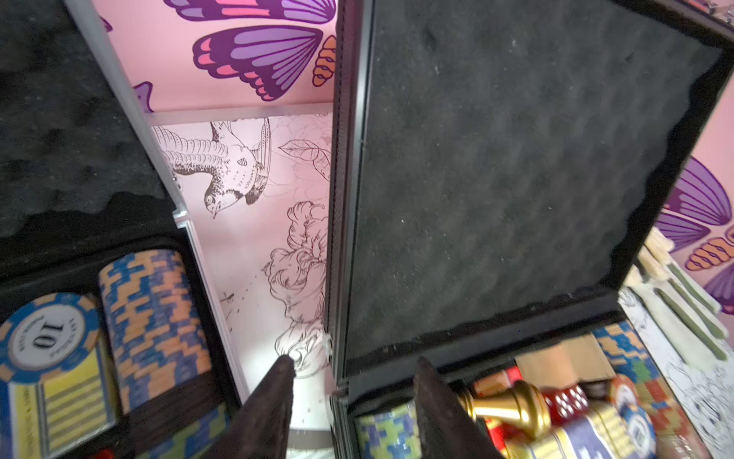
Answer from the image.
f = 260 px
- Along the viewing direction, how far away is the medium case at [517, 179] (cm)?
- The camera is 14.8 centimetres from the medium case at [517, 179].
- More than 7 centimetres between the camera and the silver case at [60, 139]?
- yes
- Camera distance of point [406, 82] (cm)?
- Approximately 10.5 centimetres.
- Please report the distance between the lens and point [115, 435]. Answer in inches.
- It's 4.9 inches away.
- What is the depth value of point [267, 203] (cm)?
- I'd say 22.3 centimetres.
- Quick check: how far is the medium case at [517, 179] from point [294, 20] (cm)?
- I get 23.1 centimetres.
